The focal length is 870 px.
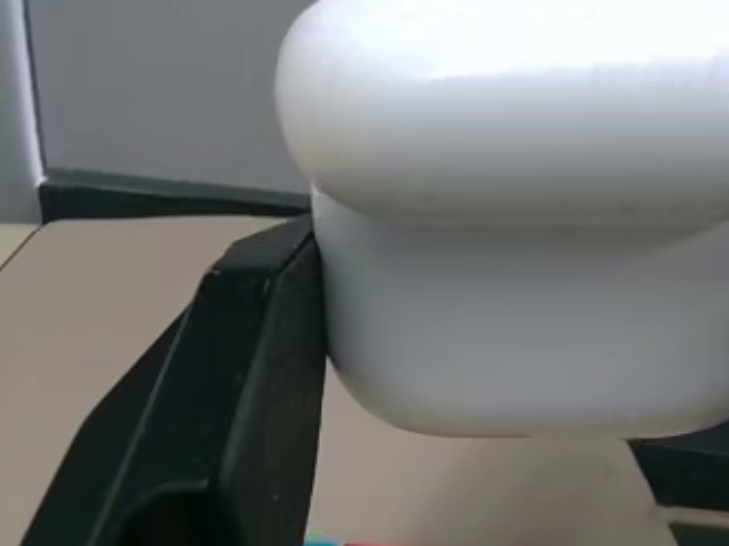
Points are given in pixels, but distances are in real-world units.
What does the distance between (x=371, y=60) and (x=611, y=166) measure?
0.022 meters

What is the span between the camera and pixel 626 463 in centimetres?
39.2

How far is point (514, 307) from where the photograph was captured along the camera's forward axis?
0.086 metres

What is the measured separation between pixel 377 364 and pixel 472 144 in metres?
0.029

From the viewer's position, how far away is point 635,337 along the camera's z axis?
0.085 metres

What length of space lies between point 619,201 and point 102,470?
4.6cm

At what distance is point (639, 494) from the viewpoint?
373 mm

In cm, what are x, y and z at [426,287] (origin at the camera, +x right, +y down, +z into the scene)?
(0.6, 0.1, 8.6)

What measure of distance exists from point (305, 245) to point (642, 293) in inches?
1.36

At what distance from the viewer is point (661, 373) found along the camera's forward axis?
3.40 inches

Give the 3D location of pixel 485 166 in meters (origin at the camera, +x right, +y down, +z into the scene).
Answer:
(0.010, -0.009, 0.072)

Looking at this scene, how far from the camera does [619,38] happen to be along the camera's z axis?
0.070 metres

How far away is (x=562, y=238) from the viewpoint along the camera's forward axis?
0.082m

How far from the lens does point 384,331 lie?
0.089 metres

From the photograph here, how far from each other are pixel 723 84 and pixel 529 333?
3.2cm

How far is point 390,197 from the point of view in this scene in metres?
0.076

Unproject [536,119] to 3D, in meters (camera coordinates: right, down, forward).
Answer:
(0.014, -0.013, 0.070)
